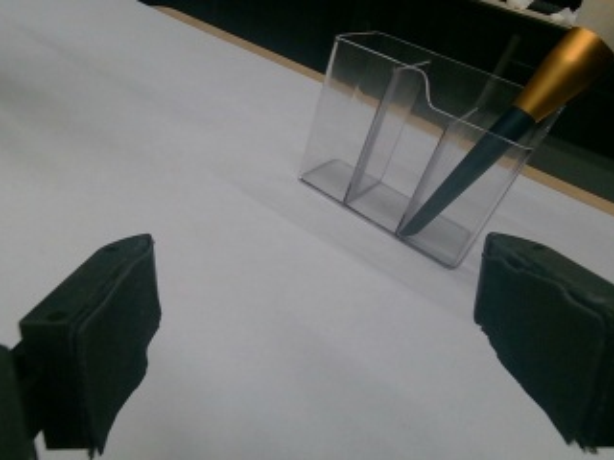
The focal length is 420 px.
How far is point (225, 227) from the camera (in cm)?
24.8
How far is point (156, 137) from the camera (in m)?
0.31
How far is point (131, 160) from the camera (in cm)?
28.1
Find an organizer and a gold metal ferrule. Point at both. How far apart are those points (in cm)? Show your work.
Organizer: pixel (407, 106), depth ≈ 23.5 cm
Gold metal ferrule: pixel (580, 56), depth ≈ 21.6 cm
Gap in the image plane ≈ 8.8 cm
Depth gap = 23.5 - 21.6 = 1.9 cm
Total distance = √(gap in the image plane² + depth gap²) = √(8.8² + 1.9²) = 9.0 cm
